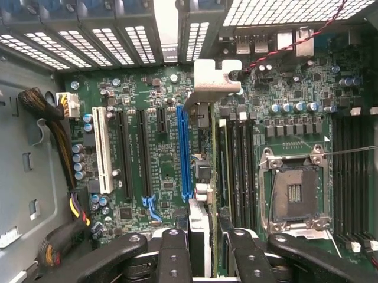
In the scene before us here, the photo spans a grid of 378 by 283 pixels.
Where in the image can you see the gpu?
(202, 221)

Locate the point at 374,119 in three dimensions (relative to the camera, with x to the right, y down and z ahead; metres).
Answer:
(0.201, -0.026, 0.248)

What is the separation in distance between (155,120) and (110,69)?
0.223ft

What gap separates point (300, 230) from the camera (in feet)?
0.81

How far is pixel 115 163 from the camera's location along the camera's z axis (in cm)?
24.0

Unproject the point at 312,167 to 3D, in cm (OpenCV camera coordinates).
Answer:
(13.4, 2.5, 24.8)

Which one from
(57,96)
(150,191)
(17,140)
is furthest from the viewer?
(150,191)

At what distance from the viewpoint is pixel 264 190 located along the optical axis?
0.814 feet

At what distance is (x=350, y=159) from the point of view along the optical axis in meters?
0.25

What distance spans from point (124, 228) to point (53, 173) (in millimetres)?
91

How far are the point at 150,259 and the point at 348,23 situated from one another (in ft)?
0.83

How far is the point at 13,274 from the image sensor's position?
15.6cm

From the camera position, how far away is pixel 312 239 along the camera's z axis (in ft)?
0.84

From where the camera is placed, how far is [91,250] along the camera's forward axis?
220 mm

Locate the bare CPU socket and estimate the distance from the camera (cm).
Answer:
(293,191), 25.0 cm

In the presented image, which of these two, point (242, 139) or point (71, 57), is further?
point (242, 139)

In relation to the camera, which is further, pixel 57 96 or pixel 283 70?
pixel 283 70

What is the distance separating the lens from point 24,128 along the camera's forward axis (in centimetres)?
18.0

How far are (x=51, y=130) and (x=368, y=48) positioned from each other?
1.079ft
